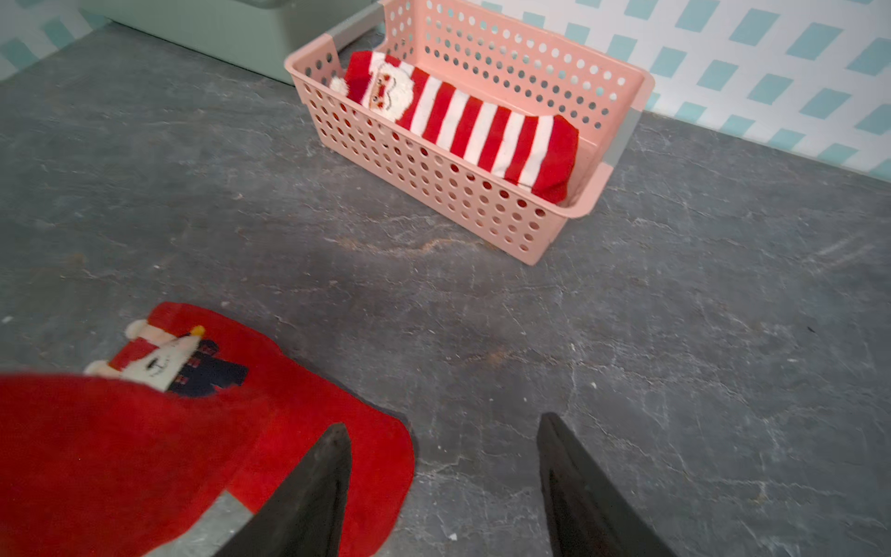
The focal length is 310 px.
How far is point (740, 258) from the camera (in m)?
0.311
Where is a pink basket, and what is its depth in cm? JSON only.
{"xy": [434, 192], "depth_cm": 29.4}
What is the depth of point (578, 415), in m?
0.235
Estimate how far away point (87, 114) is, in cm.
37.1
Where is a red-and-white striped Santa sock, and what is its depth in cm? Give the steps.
Position in the image: (473, 126)
Edge pixels: (350, 60), (572, 167)
Span in pixels = √((572 - 350)² + (167 - 60)²) = 246 px
True span ≈ 25.0 cm
Depth = focal length · true span / span in pixels = 310 · 25.0 / 246 = 31.5 cm
